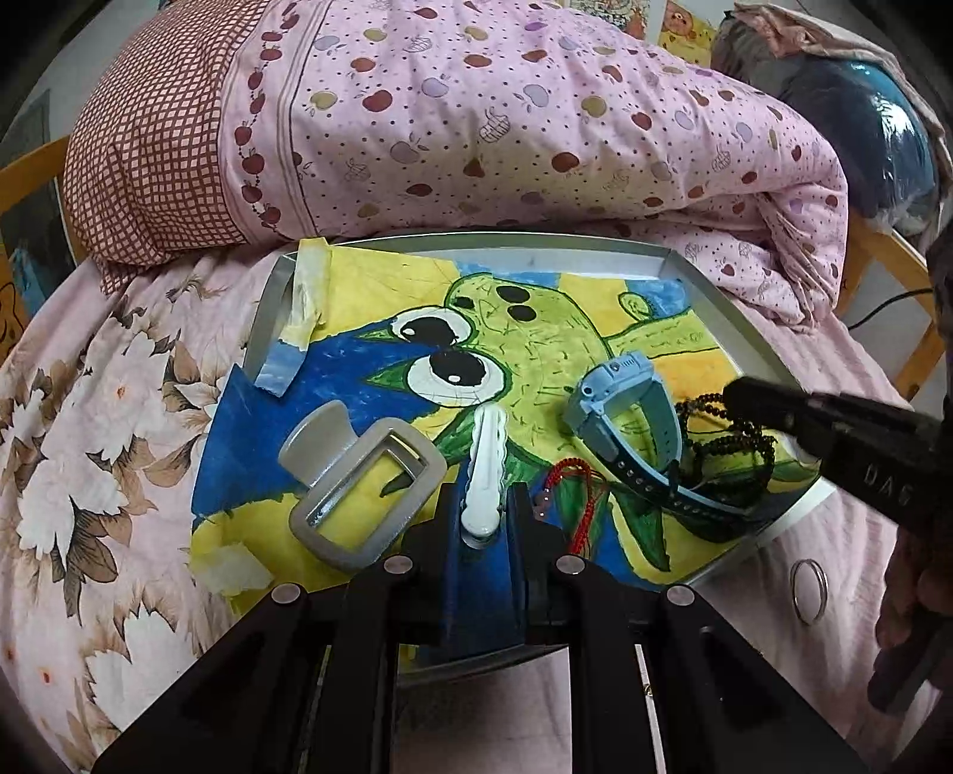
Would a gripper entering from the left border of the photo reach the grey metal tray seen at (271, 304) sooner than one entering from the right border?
Yes.
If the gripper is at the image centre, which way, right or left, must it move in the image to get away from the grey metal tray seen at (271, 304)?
Right.
